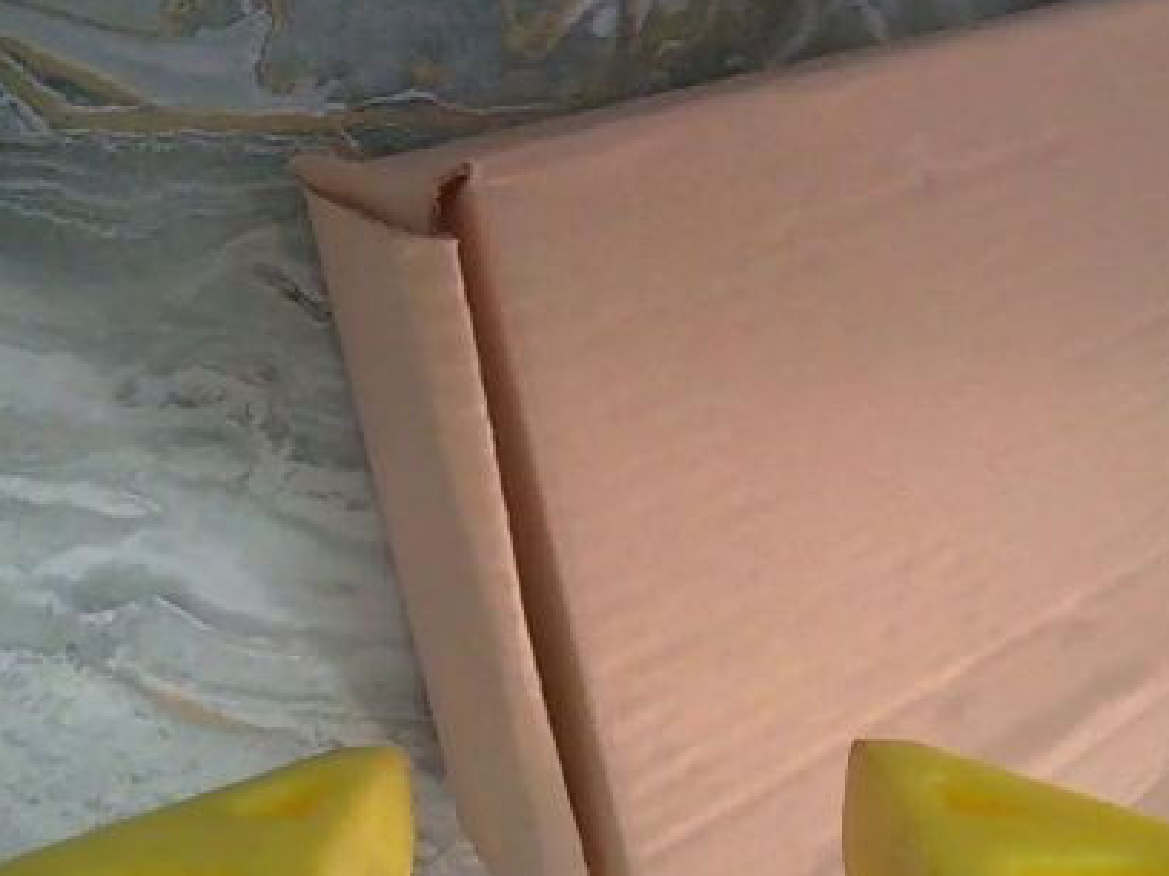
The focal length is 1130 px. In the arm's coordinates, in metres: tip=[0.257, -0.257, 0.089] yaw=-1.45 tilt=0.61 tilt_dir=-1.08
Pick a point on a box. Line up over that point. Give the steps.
Box: at (818, 407)
Going straight down, the gripper lands at: (421, 617)
Offset right in the picture ≈ 0.045 m
Offset up in the picture ≈ 0.022 m
Picture right, in the arm's axes = (cos(yaw), sin(yaw)) = (cos(-1.45), sin(-1.45)) = (0.121, -0.993)
Picture up, in the arm's axes = (-sin(yaw), cos(yaw)) = (0.993, 0.121)
Move = offset right · picture right + offset up · picture up = 0.045 · (0.121, -0.993) + 0.022 · (0.993, 0.121) = (0.027, -0.042) m
New position = tip + move = (0.257, -0.257) + (0.027, -0.042) = (0.284, -0.299) m
Length of the move = √(0.027² + (-0.042)²) = 0.050 m
Already lined up (within 0.02 m)? 0.050 ≥ 0.02, so no
